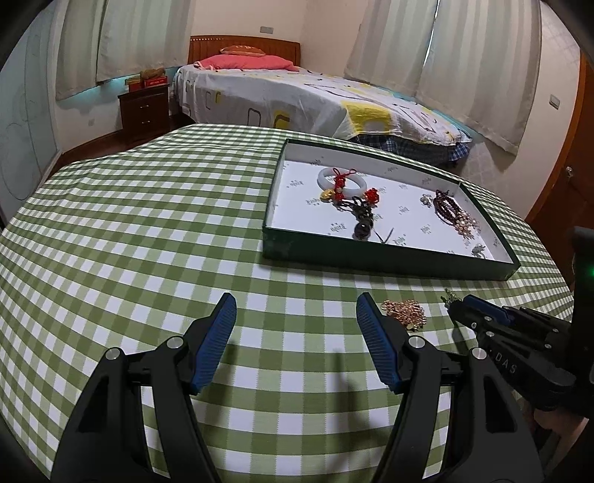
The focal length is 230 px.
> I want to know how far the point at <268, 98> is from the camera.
68.3 centimeters
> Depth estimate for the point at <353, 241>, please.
17.3 centimeters
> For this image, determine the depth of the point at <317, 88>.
65.0 centimeters
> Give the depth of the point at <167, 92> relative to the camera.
141.3 centimeters
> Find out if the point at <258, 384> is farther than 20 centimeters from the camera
nope
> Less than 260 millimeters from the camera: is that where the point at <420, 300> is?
yep
